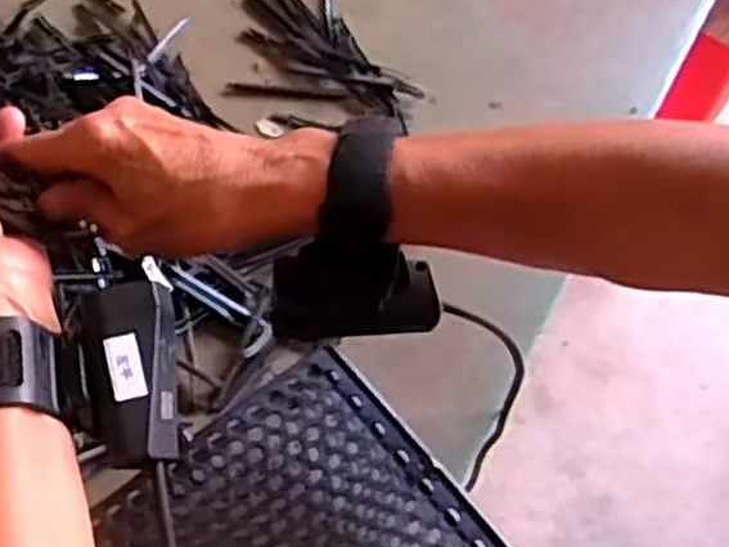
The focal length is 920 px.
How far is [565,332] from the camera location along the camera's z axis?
118.9cm

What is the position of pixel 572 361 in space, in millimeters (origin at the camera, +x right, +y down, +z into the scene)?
(255, 109, 1187)

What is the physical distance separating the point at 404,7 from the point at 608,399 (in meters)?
0.654

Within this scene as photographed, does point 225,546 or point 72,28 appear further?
point 72,28

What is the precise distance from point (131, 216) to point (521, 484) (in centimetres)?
85.9

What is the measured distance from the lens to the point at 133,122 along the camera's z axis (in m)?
0.370

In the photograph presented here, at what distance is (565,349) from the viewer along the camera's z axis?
1.190 metres

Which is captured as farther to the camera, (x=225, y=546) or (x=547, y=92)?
(x=547, y=92)

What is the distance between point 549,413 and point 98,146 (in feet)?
3.042

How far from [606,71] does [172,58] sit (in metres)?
0.305

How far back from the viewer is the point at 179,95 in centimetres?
61.0

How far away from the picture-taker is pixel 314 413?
1.502ft

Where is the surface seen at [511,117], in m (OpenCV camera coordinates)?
(0.097, -0.106, 0.642)

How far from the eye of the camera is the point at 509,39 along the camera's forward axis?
0.672 metres

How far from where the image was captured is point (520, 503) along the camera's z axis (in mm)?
1132

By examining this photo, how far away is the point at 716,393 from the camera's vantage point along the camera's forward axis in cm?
114.6

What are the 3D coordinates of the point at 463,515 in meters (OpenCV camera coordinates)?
(0.044, 0.111, 0.430)

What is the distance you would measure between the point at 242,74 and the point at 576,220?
1.176 ft

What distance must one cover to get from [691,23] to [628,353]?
0.550m

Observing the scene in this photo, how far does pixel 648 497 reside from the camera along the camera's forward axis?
1.118 metres
